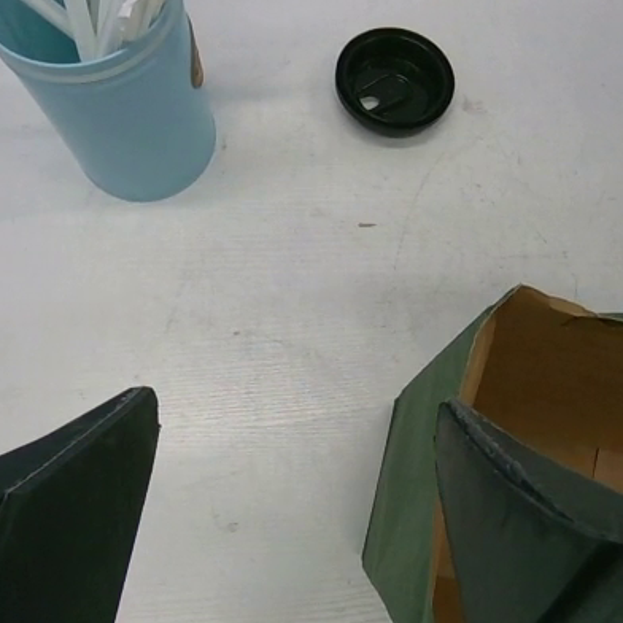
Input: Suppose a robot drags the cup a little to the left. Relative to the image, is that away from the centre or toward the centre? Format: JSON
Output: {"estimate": "away from the centre"}
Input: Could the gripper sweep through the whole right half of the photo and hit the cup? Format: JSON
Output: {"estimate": "no"}
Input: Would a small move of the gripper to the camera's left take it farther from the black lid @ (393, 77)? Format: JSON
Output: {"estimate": "yes"}
